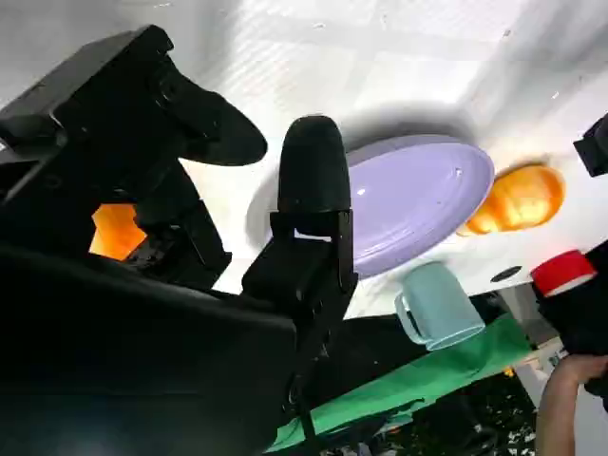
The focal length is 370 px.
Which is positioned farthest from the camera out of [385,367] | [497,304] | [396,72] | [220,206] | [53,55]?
[497,304]

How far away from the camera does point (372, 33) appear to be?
0.599ft

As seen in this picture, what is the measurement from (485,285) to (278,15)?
25.39 inches

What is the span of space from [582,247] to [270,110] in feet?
2.266

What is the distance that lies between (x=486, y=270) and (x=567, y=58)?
41.6cm

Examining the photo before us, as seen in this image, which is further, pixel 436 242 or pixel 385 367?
pixel 385 367

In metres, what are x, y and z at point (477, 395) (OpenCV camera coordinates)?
(1.523, 1.446, 3.246)

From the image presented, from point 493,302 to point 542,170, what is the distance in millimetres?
900

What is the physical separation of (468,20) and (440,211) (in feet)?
0.605

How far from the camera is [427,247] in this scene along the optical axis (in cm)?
36.9

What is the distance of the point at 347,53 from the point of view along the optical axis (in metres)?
0.188

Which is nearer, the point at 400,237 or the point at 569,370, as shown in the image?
the point at 400,237

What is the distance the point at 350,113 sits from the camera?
0.222 meters

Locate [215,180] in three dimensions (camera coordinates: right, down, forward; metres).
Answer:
(-0.056, -0.032, 0.235)

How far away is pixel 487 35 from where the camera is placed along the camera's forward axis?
20.4 centimetres

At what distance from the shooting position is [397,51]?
7.71 inches

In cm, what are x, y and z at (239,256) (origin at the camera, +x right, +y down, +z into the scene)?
(-5.5, 2.1, 32.3)

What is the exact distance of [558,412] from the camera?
2.345ft

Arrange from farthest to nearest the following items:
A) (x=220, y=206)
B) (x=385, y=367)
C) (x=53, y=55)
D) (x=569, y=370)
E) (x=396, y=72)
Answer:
1. (x=385, y=367)
2. (x=569, y=370)
3. (x=220, y=206)
4. (x=396, y=72)
5. (x=53, y=55)

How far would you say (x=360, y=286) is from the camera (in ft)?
1.577

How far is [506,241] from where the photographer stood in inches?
20.03

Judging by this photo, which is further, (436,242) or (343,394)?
(343,394)

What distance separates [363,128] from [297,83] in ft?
0.199
